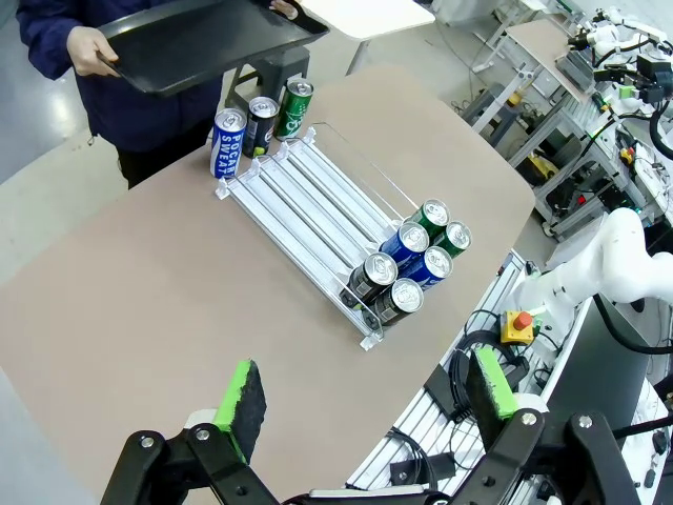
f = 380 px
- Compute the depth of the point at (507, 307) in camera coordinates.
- 95.8 cm.
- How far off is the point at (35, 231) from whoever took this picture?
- The depth is 128.4 cm.
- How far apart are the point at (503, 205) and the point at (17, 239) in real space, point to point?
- Somewhere around 184.1 cm.
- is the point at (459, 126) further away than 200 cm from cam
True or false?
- false
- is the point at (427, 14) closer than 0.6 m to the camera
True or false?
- false
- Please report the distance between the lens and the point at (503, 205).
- The depth is 90.2 cm.
